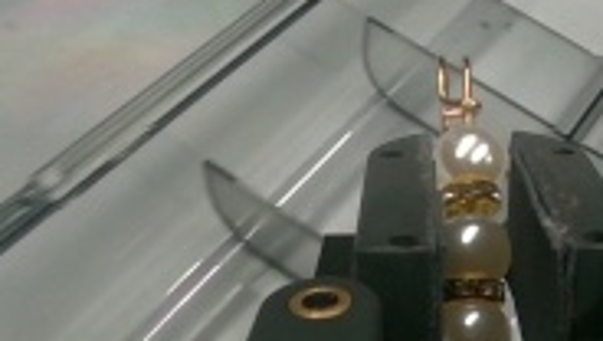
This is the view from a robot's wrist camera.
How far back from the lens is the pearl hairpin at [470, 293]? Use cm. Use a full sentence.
The range from the camera to the pearl hairpin at [470, 293] is 9.5cm.

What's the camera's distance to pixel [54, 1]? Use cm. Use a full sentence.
Pixel [54, 1] lies at roughly 22.2cm from the camera.

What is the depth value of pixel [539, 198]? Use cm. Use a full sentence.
The image puts pixel [539, 198] at a depth of 8.8cm.

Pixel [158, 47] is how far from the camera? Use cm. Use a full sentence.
The camera's distance to pixel [158, 47] comes out to 21.2cm.

